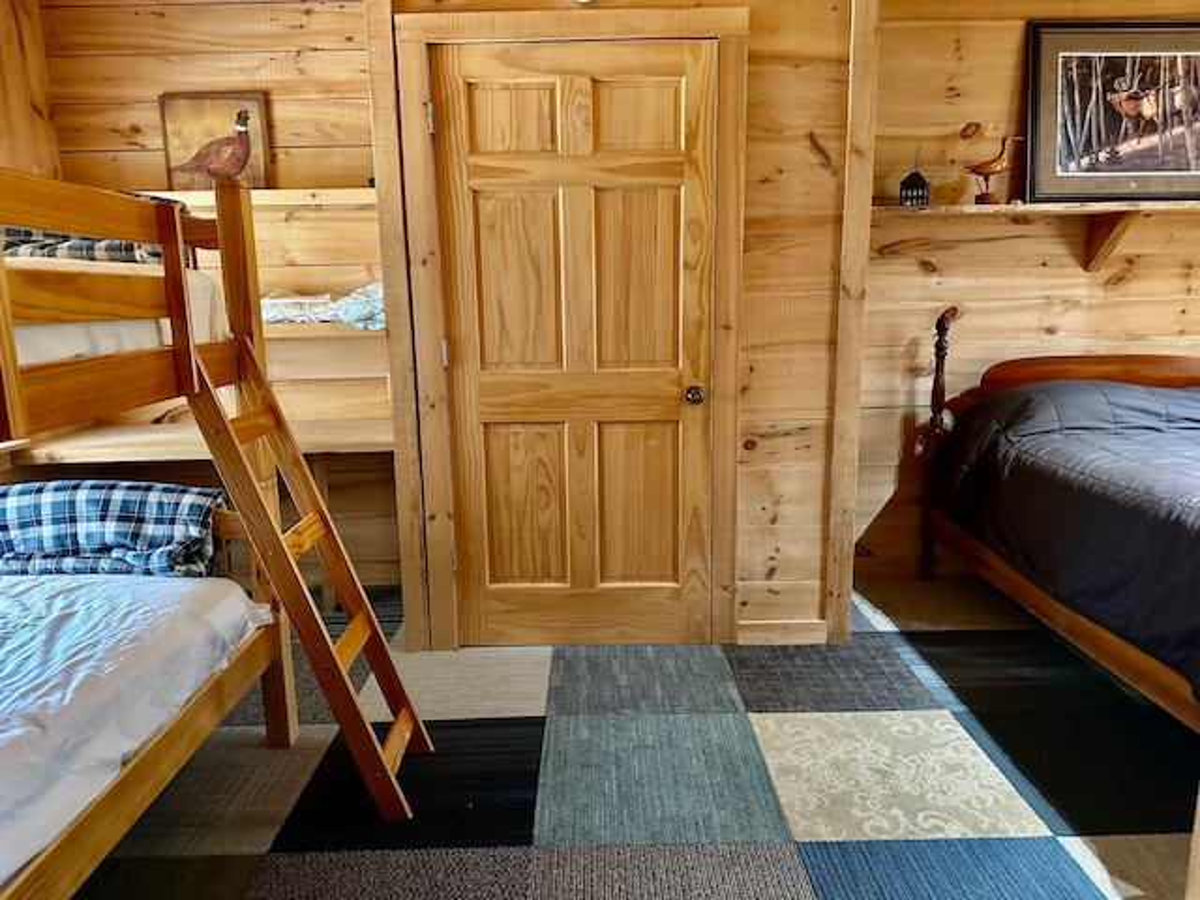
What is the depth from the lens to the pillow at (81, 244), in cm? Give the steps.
Edge pixels: (3, 242), (161, 251)
Actual size across the view ~ 32.9 cm
Size in pixels = sqrt((161 - 3)**2 + (251 - 242)**2) = 158 px
Focal length ~ 820 px
Depth = focal length * actual size / size in pixels = 820 * 32.9 / 158 = 170.7 cm
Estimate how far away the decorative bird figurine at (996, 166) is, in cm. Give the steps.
Edge pixels: (1005, 135), (979, 205)
Actual size across the view ~ 27.8 cm
Size in pixels = sqrt((1005 - 979)**2 + (205 - 135)**2) = 75 px
Depth = focal length * actual size / size in pixels = 820 * 27.8 / 75 = 303.9 cm
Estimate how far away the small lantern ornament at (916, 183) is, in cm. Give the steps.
Edge pixels: (916, 150), (916, 208)
Actual size across the view ~ 21.5 cm
Size in pixels = 208 - 150 = 58 px
Depth = focal length * actual size / size in pixels = 820 * 21.5 / 58 = 304.0 cm
